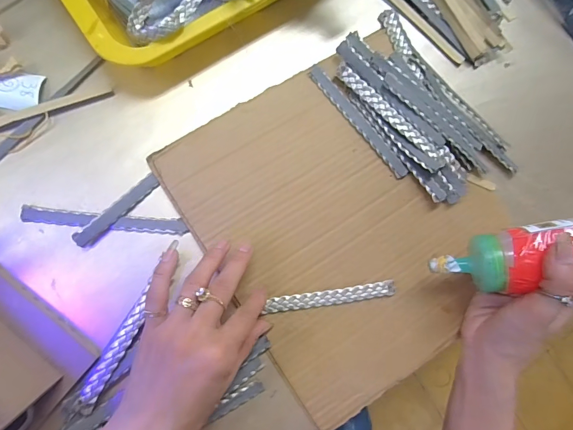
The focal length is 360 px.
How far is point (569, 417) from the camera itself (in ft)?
3.483

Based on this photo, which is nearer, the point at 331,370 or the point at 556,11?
the point at 331,370

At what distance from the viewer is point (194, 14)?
0.304 metres

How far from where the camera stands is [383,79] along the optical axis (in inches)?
13.01

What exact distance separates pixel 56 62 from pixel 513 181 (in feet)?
1.464

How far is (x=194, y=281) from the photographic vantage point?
0.255 m

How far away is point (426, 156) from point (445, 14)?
16.0 cm

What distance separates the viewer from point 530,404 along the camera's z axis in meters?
1.081

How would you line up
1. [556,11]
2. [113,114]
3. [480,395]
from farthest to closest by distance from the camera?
[556,11], [113,114], [480,395]

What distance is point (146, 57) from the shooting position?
301 millimetres

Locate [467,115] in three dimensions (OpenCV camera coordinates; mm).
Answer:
(178, -98, 355)

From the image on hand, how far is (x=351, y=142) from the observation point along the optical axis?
341 mm

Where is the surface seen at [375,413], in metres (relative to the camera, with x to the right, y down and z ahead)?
(0.246, 0.548, 0.996)

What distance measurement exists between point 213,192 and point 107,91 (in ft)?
0.442

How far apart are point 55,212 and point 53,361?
0.390ft

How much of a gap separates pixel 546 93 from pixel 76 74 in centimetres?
46.2

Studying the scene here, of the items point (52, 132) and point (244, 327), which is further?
point (52, 132)

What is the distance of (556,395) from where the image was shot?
1076 millimetres

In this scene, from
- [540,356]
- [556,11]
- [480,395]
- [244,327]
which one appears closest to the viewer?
[244,327]

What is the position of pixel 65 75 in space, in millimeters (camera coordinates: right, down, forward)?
(-198, -124, 322)

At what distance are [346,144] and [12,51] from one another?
30.7 cm

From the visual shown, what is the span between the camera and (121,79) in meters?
0.330
